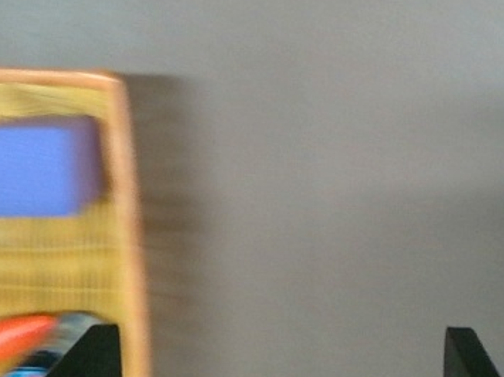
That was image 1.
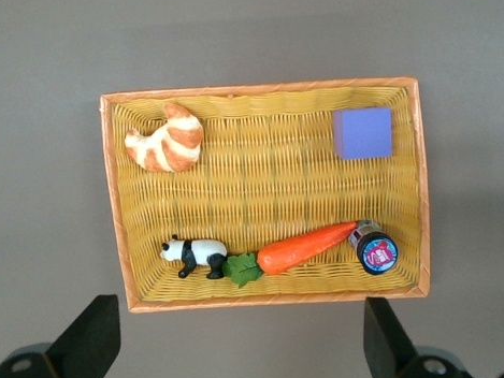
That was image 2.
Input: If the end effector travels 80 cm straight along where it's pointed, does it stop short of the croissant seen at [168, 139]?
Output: nope
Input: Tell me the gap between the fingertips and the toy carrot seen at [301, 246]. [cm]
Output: 41.0
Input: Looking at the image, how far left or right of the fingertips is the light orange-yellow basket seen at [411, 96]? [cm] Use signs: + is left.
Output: -18.8
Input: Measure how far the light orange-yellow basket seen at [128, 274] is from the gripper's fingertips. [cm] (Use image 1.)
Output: 23.2
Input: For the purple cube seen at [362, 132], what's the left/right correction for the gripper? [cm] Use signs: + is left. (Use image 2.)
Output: -12.7
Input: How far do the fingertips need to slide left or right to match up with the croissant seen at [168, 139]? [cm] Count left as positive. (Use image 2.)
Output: +11.7
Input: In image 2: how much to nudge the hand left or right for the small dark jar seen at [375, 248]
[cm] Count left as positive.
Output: -14.1
